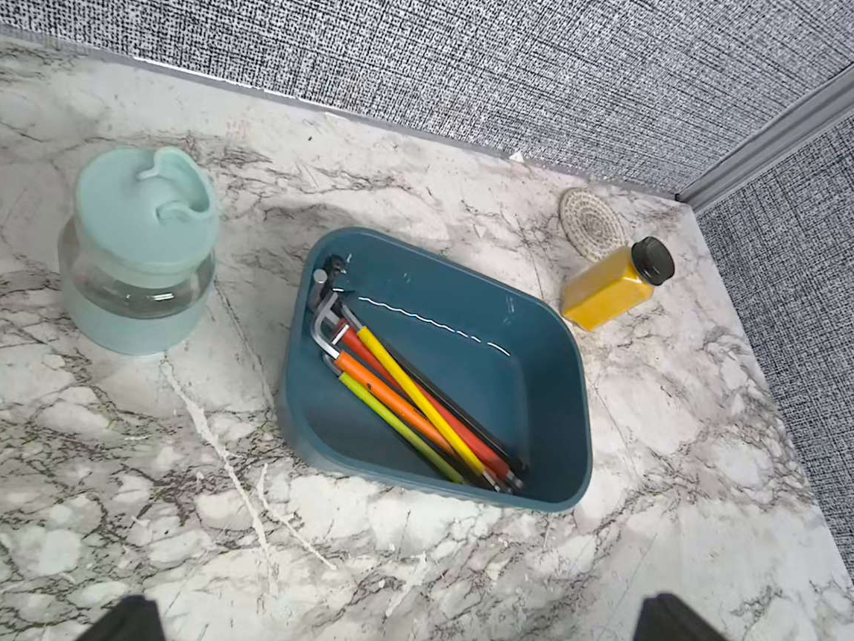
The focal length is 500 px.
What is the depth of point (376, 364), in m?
0.374
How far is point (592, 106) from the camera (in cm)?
59.3
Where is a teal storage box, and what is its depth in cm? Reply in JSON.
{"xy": [486, 339], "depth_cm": 45.2}
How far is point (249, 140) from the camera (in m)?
0.418
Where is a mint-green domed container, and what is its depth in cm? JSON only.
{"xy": [143, 227], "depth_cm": 23.7}
